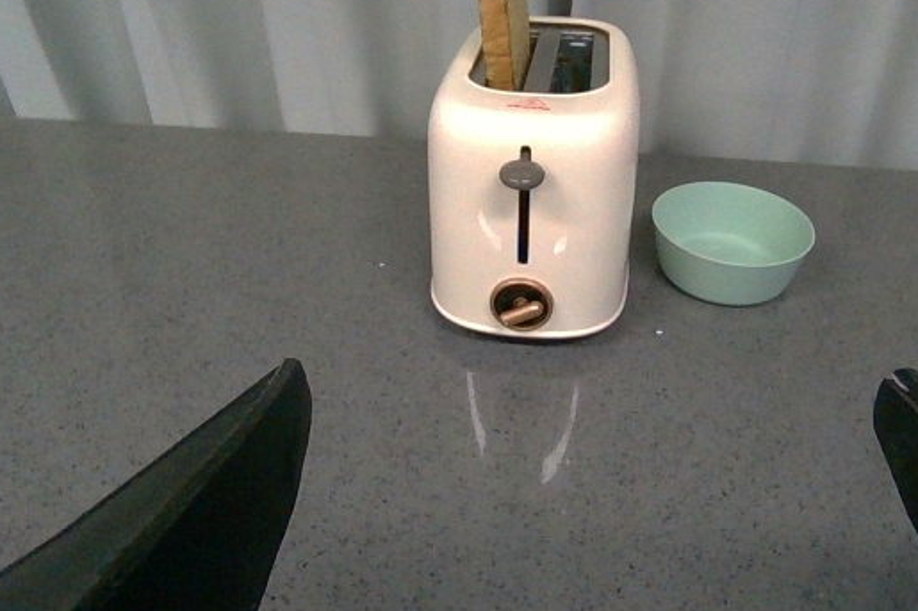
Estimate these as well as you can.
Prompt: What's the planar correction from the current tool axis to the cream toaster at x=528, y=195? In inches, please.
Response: left 0.2, down 4.3

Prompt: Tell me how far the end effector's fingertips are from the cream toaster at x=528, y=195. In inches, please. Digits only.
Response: 11.9

